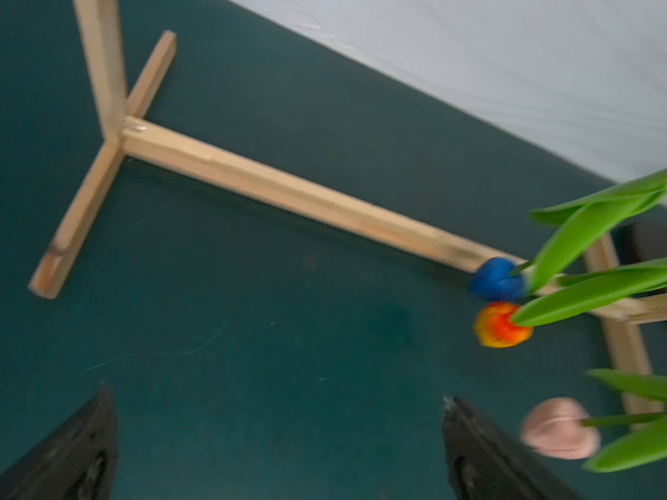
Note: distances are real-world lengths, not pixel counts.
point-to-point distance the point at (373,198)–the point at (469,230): 12.9 cm.
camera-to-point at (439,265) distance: 38.7 cm.
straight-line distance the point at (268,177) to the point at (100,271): 15.5 cm.
